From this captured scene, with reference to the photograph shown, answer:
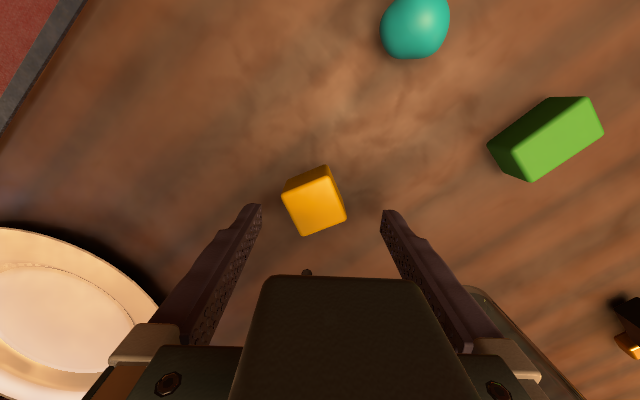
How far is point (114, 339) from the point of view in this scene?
0.238 meters

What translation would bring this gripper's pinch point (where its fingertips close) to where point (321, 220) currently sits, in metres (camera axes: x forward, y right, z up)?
(-0.008, 0.000, -0.001)

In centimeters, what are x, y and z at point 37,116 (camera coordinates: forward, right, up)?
(16.7, -19.1, 5.7)

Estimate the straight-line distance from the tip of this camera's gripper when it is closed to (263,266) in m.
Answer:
0.082

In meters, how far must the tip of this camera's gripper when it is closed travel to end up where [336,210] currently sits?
0.015

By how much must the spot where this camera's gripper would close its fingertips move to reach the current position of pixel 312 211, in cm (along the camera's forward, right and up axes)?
(-1.1, -0.6, 0.5)

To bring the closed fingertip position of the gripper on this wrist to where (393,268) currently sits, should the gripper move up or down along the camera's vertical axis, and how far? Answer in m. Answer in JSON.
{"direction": "down", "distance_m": 0.048}

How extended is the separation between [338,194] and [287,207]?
3.5 cm

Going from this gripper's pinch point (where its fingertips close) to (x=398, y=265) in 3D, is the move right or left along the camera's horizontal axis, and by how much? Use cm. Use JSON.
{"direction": "right", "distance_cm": 4.1}

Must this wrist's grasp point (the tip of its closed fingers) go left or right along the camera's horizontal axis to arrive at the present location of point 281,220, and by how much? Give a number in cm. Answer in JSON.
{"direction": "left", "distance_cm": 3.2}

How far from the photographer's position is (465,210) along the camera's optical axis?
195mm

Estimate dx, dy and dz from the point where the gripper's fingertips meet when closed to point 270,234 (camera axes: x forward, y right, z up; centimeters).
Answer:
(3.4, -4.2, -1.6)

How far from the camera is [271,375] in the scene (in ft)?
0.101

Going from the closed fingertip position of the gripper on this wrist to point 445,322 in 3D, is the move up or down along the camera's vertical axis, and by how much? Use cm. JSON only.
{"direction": "down", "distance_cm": 3.0}

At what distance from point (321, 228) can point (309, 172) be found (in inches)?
1.59

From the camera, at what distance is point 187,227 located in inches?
7.84

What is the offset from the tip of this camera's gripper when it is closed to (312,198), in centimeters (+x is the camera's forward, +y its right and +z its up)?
(-1.4, -0.6, 1.3)

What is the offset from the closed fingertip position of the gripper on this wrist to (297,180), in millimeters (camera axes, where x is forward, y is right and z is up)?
(-1, -17, 25)

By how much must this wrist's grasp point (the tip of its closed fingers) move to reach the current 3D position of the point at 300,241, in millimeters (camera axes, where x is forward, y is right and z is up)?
(36, -17, -22)
